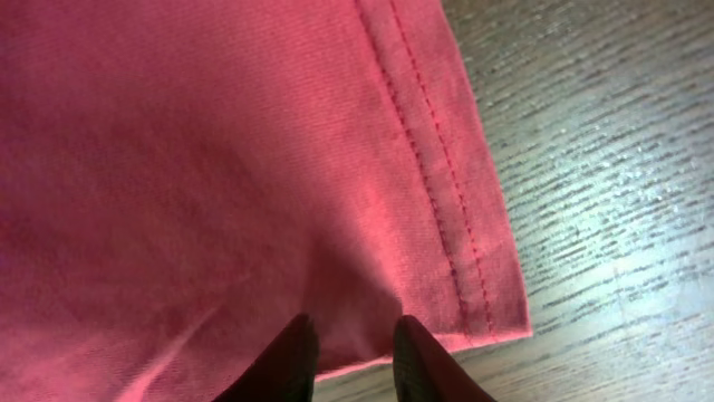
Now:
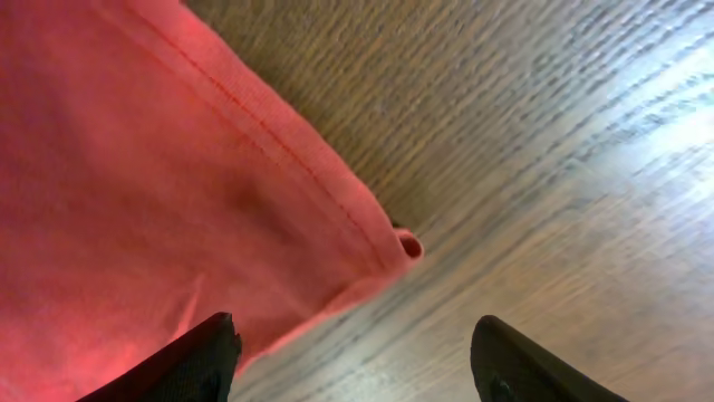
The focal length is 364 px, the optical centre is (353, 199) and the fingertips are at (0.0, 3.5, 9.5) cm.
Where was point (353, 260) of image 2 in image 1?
[439, 310]
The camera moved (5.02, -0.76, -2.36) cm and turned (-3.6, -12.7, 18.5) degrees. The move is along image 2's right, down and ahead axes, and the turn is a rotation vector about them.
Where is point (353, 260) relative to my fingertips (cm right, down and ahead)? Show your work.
Same point in image 1: (439, 310)
Lens distortion: small
Corrected for the turn = (439, 310) rotated by (3.6, 12.7, -18.5) degrees = (558, 246)
Disparity in x = 558 − 353 = 205 px
Pixels from centre = 558 − 353 = 205 px
Depth = (focal length × move right − pixels from centre × move ahead) ÷ disparity = (364 × 5.02 − 205 × (-2.36)) ÷ 205 = (1827.28 − (-483.8)) ÷ 205 = 2311.08 ÷ 205 = 11.3 cm
Right of the camera = (x − centre x) × depth ÷ focal length = (353 − 353) × 11.3 ÷ 364 = 0.0 cm
Down from the camera = (y − centre y) × depth ÷ focal length = (260 − 199) × 11.3 ÷ 364 = 1.9 cm
Offset = (right, down, depth) − fingertips = (0.0, 1.9, 11.3) − (0.0, 3.5, 9.5) = (0.0, -1.6, 1.8) cm
Between the fingers? no
